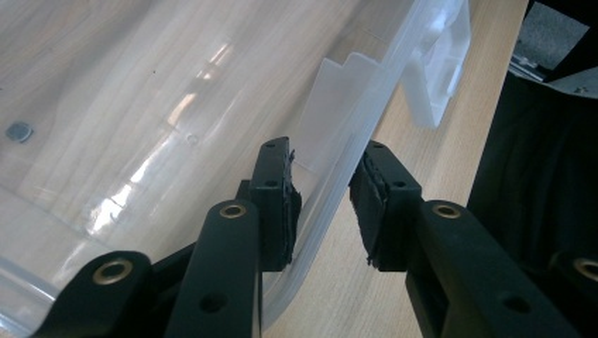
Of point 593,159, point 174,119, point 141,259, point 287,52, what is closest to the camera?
point 141,259

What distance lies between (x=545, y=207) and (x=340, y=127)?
0.221 meters

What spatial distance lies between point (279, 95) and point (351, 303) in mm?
133

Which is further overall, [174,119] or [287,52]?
[287,52]

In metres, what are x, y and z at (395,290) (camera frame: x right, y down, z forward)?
(0.055, 0.069, 0.174)

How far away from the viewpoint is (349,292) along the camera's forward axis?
0.556ft

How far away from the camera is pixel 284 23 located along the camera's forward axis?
219 mm

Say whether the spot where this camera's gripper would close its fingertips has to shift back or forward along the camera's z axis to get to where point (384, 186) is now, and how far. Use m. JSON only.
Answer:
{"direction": "back", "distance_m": 0.026}

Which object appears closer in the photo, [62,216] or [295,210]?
[295,210]

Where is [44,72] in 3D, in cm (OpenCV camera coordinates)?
(-15.0, -5.7, 17.9)

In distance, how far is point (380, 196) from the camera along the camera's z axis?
8.2 cm

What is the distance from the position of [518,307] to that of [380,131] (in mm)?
163

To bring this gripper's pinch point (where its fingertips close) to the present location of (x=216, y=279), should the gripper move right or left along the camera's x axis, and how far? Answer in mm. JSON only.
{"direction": "left", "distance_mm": 20}

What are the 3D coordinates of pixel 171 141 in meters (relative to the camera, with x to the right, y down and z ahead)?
(-0.075, -0.016, 0.179)

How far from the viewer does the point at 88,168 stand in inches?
6.55

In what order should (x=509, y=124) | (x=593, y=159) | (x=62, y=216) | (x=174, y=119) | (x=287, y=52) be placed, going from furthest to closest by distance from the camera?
(x=509, y=124) > (x=593, y=159) > (x=287, y=52) > (x=174, y=119) > (x=62, y=216)

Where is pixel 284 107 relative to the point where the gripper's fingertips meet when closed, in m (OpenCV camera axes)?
(-0.014, -0.035, 0.090)

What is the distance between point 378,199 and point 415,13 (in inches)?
2.47

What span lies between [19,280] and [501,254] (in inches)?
7.49

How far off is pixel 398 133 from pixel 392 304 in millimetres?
108

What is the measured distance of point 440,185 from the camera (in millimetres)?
200

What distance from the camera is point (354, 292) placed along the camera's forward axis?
17.0 centimetres

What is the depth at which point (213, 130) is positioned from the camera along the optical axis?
0.185 meters

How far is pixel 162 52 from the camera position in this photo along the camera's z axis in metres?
0.196

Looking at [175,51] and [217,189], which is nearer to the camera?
[217,189]

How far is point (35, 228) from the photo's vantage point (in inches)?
6.03

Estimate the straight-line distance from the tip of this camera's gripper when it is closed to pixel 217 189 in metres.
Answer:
0.085
